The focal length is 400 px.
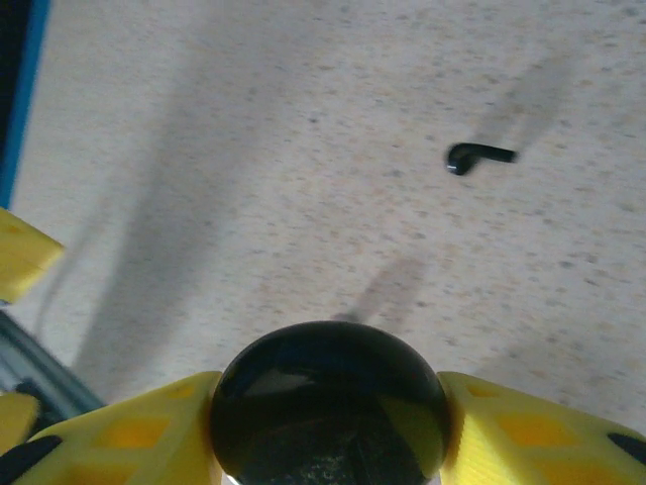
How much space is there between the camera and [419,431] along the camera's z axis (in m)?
0.07

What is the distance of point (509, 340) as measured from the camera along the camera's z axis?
18.8 centimetres

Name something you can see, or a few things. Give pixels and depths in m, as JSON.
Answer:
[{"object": "round black charging case", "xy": [325, 388], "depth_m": 0.067}]

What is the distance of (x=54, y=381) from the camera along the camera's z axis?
0.41m

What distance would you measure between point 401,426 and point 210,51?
1.100 ft

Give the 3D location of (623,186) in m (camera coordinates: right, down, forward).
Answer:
(0.129, -0.026, 0.168)

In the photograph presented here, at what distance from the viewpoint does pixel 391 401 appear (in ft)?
0.22

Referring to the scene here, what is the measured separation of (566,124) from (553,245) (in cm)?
5.6

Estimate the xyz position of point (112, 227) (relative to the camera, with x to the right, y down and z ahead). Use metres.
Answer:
(-0.206, -0.018, 0.381)

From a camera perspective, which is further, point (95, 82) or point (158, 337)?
point (95, 82)

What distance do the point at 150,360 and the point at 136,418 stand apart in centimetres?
29.4

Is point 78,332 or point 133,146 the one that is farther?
point 78,332

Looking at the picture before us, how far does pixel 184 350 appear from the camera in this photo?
0.31m

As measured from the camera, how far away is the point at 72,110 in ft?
1.46

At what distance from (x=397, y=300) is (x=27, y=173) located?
517mm

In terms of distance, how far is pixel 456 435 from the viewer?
75 millimetres

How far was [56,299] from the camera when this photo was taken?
432 mm
